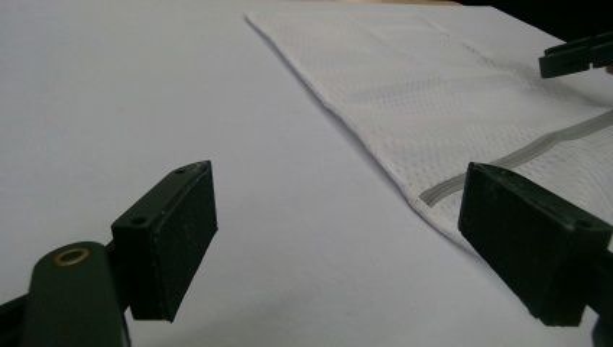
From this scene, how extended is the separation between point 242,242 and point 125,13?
334 mm

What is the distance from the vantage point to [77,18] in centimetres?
33.2

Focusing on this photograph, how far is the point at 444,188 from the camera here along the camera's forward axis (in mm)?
223

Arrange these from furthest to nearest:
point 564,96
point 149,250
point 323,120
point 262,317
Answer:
point 564,96 > point 323,120 > point 262,317 > point 149,250

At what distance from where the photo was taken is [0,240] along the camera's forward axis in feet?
0.504

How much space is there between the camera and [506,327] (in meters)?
0.161

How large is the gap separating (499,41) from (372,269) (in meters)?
0.480

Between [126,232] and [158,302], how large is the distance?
18mm

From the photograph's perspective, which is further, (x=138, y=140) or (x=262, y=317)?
(x=138, y=140)

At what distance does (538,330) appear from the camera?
162 millimetres

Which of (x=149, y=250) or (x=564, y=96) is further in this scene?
(x=564, y=96)

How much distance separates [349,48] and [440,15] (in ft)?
0.879

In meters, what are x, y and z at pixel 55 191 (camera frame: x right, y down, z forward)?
(-0.144, 0.010, 0.178)

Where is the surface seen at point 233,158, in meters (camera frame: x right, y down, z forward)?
(-0.051, -0.011, 0.217)

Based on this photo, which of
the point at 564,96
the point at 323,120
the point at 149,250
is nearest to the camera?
the point at 149,250

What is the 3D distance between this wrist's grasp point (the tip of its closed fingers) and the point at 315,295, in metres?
0.076

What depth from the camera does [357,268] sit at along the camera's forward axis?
0.172m

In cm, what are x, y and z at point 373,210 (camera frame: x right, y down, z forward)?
(4.3, 2.4, 20.3)

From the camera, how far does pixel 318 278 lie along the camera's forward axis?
0.164 meters

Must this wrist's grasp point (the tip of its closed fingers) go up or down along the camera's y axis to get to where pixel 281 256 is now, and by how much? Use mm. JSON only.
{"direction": "down", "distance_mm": 43}

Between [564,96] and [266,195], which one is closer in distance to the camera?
[266,195]

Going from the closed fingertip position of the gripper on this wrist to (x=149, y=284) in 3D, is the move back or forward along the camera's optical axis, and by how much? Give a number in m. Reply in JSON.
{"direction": "back", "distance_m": 0.045}

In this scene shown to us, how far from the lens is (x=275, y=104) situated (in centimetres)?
27.0

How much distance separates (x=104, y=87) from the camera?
25.4cm

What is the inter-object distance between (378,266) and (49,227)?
176mm

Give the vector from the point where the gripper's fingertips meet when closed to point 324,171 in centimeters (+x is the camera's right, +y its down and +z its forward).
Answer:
(0.3, -0.4, 11.1)

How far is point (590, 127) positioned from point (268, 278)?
14.63 inches
